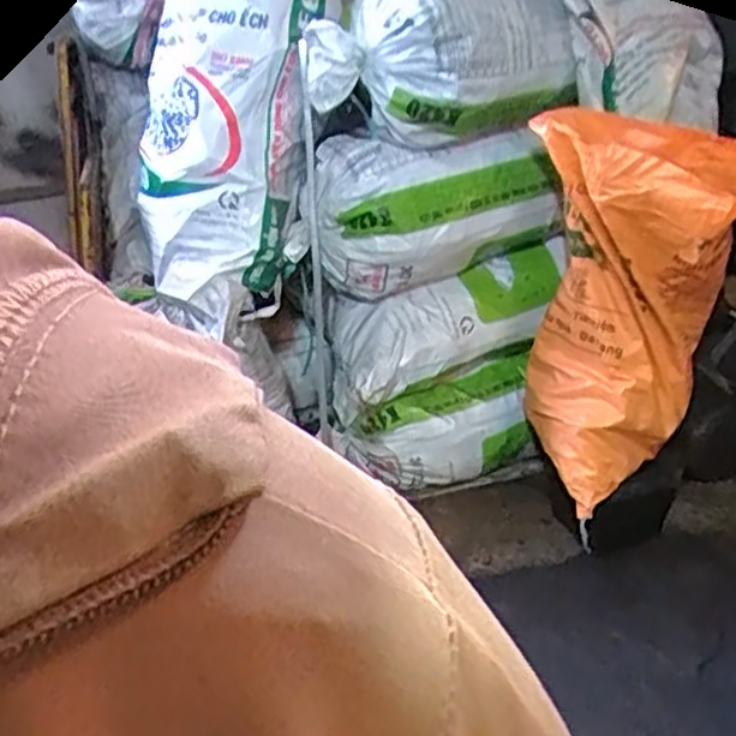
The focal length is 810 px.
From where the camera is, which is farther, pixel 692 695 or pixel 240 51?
pixel 240 51

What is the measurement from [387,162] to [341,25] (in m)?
0.302

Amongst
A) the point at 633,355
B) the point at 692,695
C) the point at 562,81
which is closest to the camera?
the point at 692,695

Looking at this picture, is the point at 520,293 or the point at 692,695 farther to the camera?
the point at 520,293

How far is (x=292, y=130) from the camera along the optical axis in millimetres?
1757

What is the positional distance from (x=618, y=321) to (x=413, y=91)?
0.629 meters

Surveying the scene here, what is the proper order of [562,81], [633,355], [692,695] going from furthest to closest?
[562,81]
[633,355]
[692,695]

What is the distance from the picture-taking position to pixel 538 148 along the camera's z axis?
1723 mm

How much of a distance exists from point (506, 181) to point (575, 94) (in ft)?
0.753

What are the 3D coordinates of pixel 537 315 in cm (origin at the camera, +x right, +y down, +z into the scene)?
(37.3, -11.7, 179.6)

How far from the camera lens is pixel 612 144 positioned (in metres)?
1.504

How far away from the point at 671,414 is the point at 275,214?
95.4 centimetres

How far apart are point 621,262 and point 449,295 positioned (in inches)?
15.73

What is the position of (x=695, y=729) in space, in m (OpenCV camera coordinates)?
(0.513, 0.565, 1.291)

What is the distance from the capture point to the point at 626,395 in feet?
5.426

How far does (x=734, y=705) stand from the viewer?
1.357 meters

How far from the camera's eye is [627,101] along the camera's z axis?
191.1cm

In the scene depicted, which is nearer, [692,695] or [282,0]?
[692,695]

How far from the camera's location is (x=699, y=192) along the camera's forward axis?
1.499 m

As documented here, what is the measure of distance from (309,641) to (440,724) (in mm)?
23

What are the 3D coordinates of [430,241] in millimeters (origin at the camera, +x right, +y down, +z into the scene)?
(139, -281, 1810)

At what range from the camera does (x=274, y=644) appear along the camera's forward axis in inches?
4.34

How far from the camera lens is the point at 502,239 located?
1.855 metres
